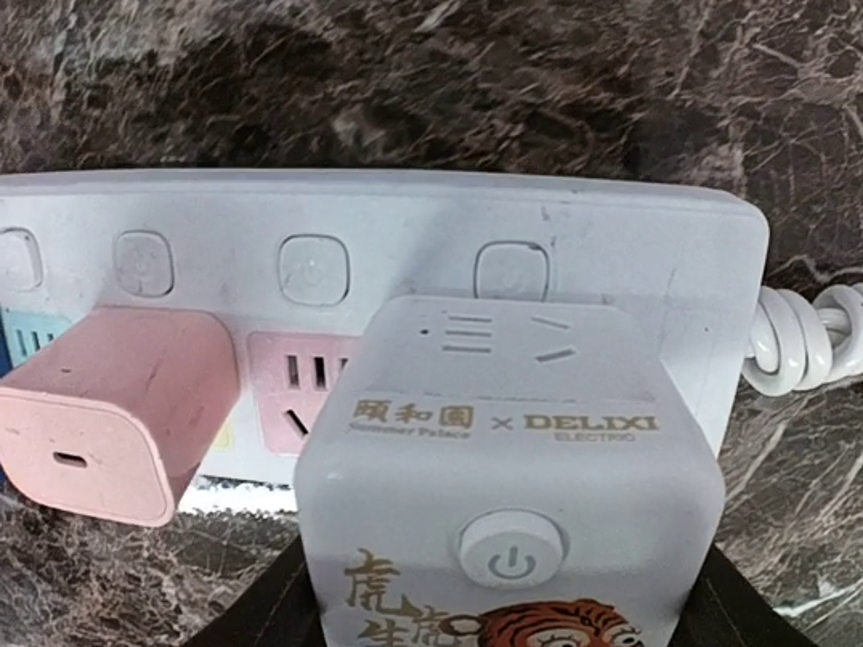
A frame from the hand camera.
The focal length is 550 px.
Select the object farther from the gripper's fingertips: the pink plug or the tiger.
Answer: pink plug
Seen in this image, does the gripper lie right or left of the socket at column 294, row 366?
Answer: right
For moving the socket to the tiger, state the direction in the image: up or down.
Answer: down
